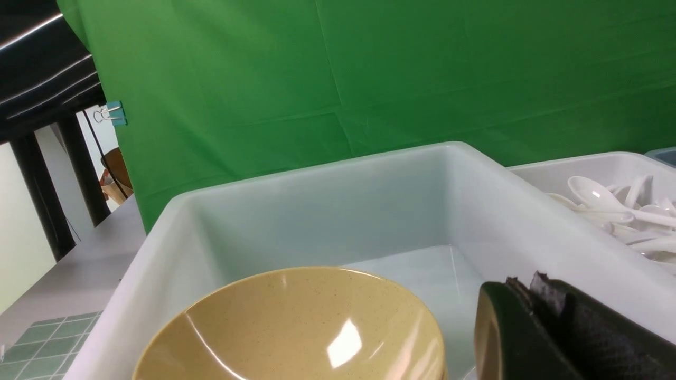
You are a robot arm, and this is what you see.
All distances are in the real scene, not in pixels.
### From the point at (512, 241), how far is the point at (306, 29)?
369 millimetres.

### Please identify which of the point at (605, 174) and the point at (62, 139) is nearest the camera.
The point at (605, 174).

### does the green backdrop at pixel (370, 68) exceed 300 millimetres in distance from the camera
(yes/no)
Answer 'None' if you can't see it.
Yes.

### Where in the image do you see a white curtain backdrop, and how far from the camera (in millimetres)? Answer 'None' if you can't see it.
None

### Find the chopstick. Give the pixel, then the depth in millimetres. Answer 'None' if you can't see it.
None

